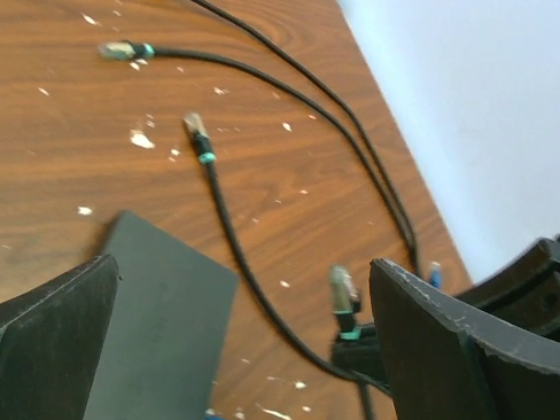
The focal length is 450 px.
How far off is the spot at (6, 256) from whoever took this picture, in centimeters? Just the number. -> 25.1
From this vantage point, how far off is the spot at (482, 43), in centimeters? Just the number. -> 65.5
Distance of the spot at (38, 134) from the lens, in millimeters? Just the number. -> 289
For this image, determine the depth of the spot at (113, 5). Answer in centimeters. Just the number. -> 37.4
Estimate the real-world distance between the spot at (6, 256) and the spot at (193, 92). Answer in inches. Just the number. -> 8.6
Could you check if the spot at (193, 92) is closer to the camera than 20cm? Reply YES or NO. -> NO
